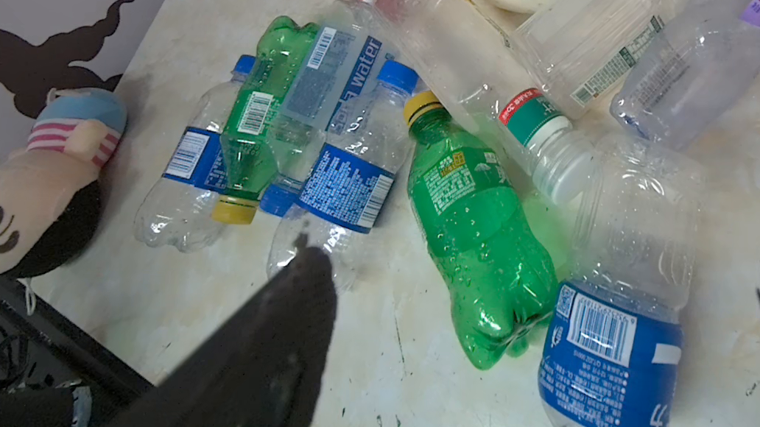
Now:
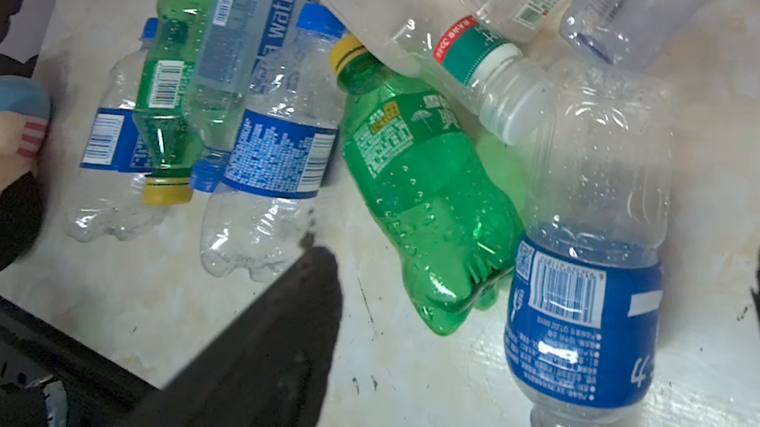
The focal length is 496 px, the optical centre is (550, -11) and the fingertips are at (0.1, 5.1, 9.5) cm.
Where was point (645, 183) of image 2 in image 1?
[674, 248]
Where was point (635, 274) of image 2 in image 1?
[660, 326]
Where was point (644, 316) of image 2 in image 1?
[665, 367]
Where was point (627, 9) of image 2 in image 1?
[668, 100]
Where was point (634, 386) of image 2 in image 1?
out of view
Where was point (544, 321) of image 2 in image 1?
[580, 354]
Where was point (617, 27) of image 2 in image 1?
[659, 114]
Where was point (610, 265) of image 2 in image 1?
[640, 313]
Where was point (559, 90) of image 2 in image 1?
[607, 157]
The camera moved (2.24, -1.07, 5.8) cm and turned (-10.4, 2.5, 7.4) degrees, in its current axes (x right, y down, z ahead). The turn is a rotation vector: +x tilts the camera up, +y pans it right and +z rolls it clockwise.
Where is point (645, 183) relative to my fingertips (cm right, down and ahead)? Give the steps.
Match in image 1: (674, 248)
Lens distortion: small, but non-square pixels can throw off triangulation
Estimated depth ≈ 20.9 cm
Right of the camera ≈ 4.0 cm
Down from the camera ≈ 7.6 cm
From the fingertips = (right, down, depth) − fingertips = (4.0, 7.6, 20.9) − (0.1, 5.1, 9.5) = (3.9, 2.5, 11.4) cm
If I closed now, would that point be between the fingertips? no
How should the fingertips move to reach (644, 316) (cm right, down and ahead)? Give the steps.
Match in image 1: (665, 367)
Lens distortion: small
Without the rotation = (665, 367) rotated by (10.4, -2.5, -7.4) degrees = (668, 224)
Shift in y = 224 − 316 = -92 px
Pixels from centre = 224 − (-11) = 235 px
Depth = (focal length × move down − pixels from centre × move ahead) ÷ shift = (496 × (-1.07) − 235 × 5.8) ÷ (-92) = (-530.72 − 1363) ÷ (-92) = -1893.72 ÷ (-92) = 20.6 cm
Right of the camera ≈ 3.9 cm
Down from the camera ≈ 12.8 cm
From the fingertips = (right, down, depth) − fingertips = (3.9, 12.8, 20.6) − (0.1, 5.1, 9.5) = (3.8, 7.7, 11.1) cm
If I closed now, would that point be between the fingertips? no
